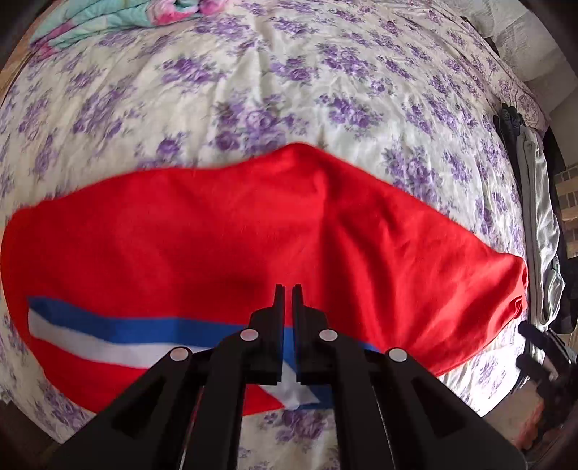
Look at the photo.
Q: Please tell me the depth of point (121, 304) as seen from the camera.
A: About 105 mm.
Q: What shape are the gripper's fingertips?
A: Thin, straight prongs
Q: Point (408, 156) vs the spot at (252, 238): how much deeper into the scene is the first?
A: About 56 mm.
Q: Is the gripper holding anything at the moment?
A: No, its black fingers are over a piece of fabric but don't appear to be holding anything.
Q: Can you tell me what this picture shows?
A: A black gripper reaches over a red piece of fabric with blue and white stripes, spread out on a white sheet with purple flowers.
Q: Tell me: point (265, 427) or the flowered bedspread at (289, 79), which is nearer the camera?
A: Point (265, 427).
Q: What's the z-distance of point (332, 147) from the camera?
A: About 175 mm.
